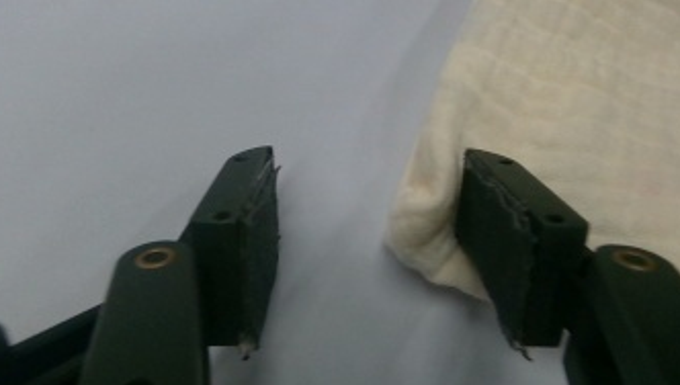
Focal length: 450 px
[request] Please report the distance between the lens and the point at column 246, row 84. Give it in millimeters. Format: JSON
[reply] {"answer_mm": 129}
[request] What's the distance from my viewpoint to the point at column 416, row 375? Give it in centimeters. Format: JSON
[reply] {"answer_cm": 10.3}
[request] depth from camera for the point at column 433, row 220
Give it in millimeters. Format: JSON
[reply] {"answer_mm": 98}
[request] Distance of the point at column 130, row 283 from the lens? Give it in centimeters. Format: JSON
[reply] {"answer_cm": 6.7}
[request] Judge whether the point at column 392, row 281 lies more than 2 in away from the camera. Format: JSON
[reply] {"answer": true}
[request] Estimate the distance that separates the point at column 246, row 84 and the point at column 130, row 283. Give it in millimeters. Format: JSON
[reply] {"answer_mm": 77}
